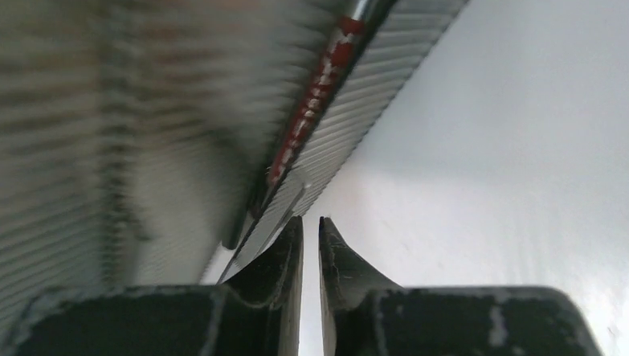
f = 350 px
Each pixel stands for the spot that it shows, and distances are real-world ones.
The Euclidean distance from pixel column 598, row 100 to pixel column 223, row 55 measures 4.2 in.
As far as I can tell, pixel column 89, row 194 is 2.9 in from the camera.
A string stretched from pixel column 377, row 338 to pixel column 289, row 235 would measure 3.3 in.
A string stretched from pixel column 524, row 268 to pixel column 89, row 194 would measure 5.8 in.
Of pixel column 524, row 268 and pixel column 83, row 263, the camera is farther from pixel column 524, row 268.
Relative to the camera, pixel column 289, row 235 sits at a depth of 4.6 in.
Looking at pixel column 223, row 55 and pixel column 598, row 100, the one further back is pixel column 598, row 100.
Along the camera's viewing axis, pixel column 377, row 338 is 1.3 in out.
